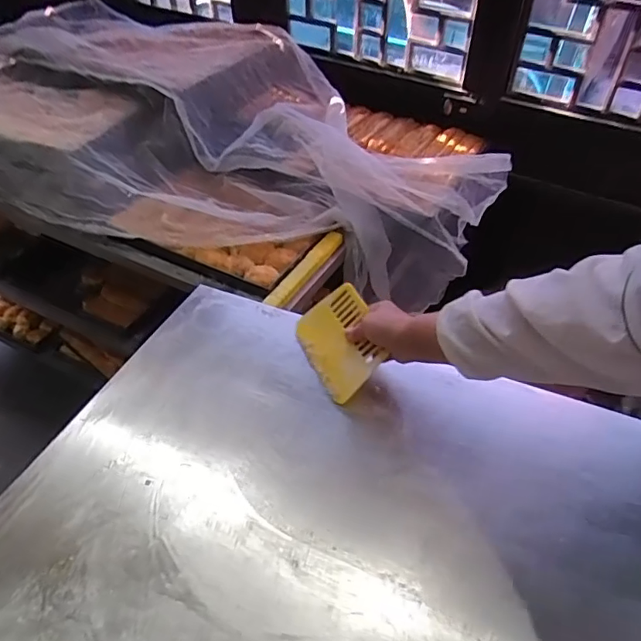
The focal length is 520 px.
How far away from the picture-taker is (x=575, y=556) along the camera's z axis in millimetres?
549

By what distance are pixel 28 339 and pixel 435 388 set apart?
59.46 inches

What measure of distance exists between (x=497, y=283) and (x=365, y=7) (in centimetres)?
76.2

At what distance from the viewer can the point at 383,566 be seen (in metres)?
0.55

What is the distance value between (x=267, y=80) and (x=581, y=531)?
1.20 m

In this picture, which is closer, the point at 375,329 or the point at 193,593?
the point at 193,593

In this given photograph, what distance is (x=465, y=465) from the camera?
0.65m

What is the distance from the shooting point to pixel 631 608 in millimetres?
515

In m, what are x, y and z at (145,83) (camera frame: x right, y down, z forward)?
(-0.370, -0.504, 1.144)

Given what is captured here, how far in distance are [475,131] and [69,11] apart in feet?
3.72

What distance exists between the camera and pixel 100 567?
0.55m

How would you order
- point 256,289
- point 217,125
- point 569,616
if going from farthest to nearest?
point 217,125 > point 256,289 > point 569,616

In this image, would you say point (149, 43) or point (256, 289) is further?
point (149, 43)

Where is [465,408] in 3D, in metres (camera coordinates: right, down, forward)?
(0.206, 0.125, 0.714)

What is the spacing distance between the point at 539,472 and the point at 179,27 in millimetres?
1432

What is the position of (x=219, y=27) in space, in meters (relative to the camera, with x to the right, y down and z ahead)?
(-0.267, -0.780, 1.431)

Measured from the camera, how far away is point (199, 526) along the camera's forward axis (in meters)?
0.58

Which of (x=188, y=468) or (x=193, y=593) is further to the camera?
(x=188, y=468)

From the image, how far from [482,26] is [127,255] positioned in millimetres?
915

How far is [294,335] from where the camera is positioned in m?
0.81

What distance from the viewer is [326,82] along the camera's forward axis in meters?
1.35

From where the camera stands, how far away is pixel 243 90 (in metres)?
1.26

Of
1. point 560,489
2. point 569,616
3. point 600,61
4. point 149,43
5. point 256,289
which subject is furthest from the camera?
point 600,61
